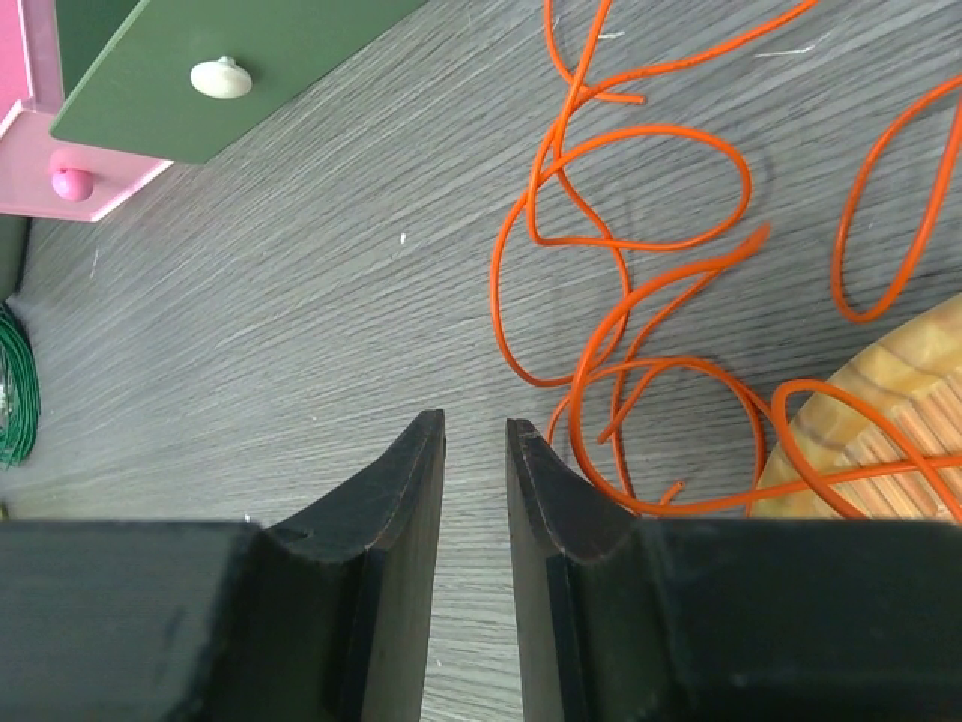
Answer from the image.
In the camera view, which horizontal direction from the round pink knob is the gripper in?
right
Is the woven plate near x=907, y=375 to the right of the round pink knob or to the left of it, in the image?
right
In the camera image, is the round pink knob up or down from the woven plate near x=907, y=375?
up
